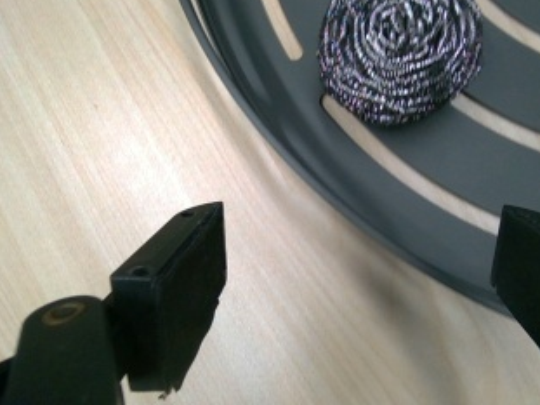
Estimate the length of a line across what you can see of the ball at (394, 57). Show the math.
Real span: about 5.8 cm
Edges: (318, 57), (478, 57)
Apparent span = 478 - 318 = 160 px
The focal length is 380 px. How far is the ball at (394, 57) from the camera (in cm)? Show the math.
Depth = focal length * real span / apparent span = 380 * 5.8 / 160 = 13.8 cm
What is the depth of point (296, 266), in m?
0.167
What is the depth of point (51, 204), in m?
0.178
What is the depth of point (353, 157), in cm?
16.7
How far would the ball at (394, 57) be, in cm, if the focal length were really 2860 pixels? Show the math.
Depth = focal length * real span / apparent span = 2860 * 5.8 / 160 = 103.7 cm
